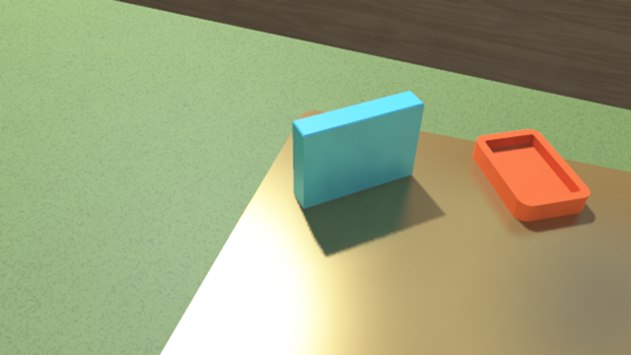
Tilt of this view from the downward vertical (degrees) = 48
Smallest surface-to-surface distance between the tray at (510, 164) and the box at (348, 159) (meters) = 0.049
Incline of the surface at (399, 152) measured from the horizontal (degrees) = 90
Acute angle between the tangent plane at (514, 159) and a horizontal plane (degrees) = 0
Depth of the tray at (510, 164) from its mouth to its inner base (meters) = 0.008
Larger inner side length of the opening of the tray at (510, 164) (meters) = 0.060
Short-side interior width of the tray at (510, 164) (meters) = 0.038
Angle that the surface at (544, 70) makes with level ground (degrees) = 90
